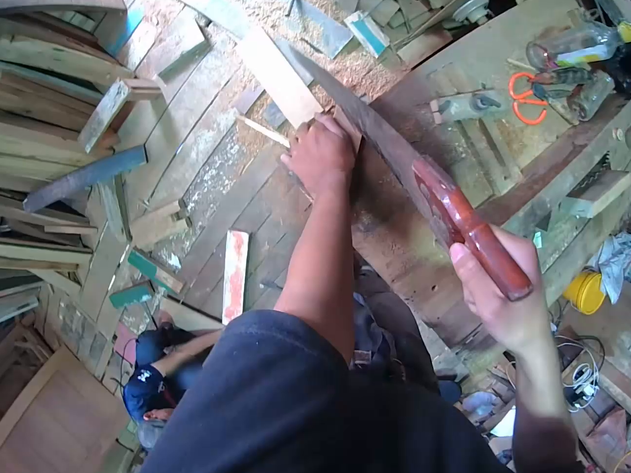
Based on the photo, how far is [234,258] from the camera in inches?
54.80

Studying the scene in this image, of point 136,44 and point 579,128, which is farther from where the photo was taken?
point 136,44

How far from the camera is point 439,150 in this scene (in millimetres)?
466

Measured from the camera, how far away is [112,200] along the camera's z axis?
129.8cm

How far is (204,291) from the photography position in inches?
58.25

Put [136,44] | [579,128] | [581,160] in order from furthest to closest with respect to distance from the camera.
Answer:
[136,44], [579,128], [581,160]

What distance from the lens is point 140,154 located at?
1.272m

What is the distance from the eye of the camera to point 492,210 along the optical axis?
1.446 feet

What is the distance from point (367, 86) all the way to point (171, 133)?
0.912 metres

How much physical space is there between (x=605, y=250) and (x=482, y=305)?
6.237 feet

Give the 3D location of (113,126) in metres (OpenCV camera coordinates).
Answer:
(-0.997, -0.536, 1.157)

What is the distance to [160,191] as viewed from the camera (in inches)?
53.19

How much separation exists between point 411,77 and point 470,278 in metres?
0.388

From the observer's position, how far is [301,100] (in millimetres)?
1159

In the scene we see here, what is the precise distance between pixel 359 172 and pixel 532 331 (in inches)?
14.45

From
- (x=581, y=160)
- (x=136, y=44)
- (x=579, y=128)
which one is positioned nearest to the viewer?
(x=581, y=160)

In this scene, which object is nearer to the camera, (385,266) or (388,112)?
(388,112)

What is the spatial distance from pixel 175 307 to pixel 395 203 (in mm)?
1403

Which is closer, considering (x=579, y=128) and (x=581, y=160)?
(x=581, y=160)

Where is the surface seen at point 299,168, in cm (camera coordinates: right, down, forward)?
(-2.5, -10.2, 45.0)

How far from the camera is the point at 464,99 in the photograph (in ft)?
1.291

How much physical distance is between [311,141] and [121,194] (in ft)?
4.430

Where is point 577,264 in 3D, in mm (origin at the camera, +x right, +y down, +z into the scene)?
(634, 63, 524)
